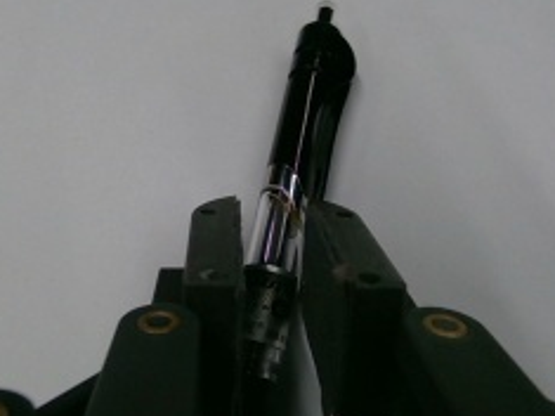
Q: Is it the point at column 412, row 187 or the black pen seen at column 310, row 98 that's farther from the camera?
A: It would be the point at column 412, row 187.
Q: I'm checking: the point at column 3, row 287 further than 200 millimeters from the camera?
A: No
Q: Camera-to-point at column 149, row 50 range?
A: Maybe 143 millimeters.
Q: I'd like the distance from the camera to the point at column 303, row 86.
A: It's 106 millimeters away.
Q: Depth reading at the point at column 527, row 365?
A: 109 millimeters.
